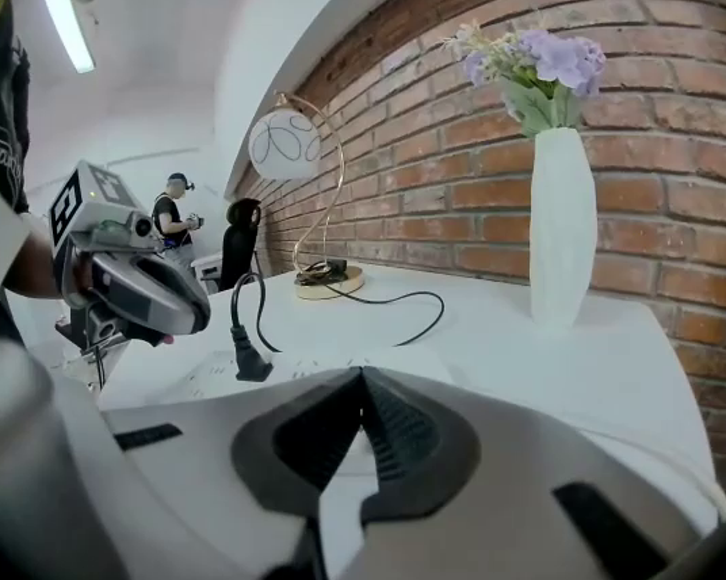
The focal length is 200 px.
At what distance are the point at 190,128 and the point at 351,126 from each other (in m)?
2.915

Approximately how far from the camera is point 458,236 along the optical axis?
0.373 m

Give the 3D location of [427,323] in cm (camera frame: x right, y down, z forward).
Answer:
(8.2, 4.3, 25.7)

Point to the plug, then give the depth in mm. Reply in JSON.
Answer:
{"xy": [248, 359], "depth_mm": 147}

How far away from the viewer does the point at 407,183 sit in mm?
418

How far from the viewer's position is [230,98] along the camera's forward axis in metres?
0.934

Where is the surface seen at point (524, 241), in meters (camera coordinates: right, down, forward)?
(0.270, -0.074, 0.282)

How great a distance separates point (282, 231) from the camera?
1.104 metres

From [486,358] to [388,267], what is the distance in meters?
0.386

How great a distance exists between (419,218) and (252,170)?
1.519m

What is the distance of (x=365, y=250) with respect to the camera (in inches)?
23.80

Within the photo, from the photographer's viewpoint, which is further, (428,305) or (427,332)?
(428,305)

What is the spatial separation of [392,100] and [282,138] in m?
0.300

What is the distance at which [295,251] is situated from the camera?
1.234 ft

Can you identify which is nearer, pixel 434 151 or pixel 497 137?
pixel 497 137

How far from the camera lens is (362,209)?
55.7 cm

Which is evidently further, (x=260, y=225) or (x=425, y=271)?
(x=260, y=225)

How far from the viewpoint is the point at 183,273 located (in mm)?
169

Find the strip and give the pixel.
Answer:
(205, 367)
